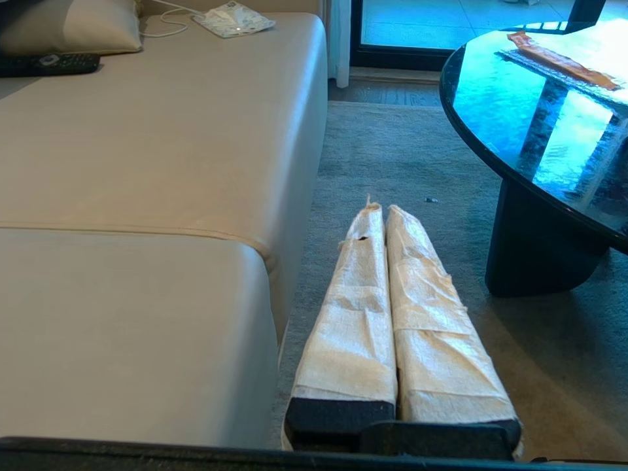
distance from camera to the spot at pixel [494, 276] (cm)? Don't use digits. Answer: Eighty-eight centimetres
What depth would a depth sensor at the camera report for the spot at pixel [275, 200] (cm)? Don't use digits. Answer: Fifty-four centimetres
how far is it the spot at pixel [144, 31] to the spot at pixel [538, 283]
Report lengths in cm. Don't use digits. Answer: One hundred centimetres
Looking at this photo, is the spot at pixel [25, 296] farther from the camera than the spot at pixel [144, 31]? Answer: No
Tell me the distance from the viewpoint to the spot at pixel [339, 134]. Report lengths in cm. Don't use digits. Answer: One hundred forty-five centimetres
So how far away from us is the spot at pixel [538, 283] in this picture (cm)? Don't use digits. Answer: Eighty-nine centimetres
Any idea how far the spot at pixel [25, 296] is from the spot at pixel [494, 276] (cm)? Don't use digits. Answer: Eighty centimetres
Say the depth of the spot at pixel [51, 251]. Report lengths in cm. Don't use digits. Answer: Forty-six centimetres
